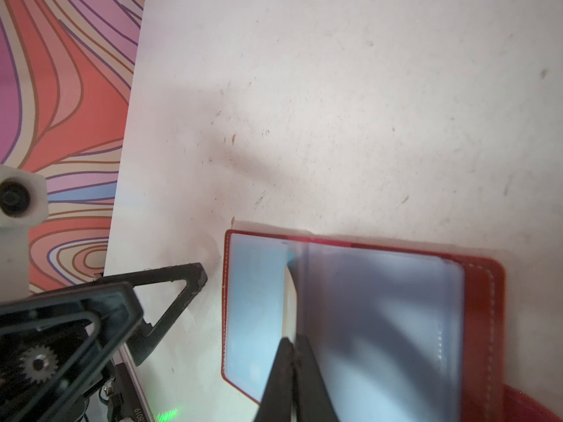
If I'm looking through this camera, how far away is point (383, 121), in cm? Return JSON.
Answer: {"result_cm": 11.2}
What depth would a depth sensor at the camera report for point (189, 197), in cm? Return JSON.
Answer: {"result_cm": 24.1}
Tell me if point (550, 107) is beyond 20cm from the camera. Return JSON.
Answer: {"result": false}
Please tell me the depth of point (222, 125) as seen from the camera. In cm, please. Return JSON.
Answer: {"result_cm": 20.6}
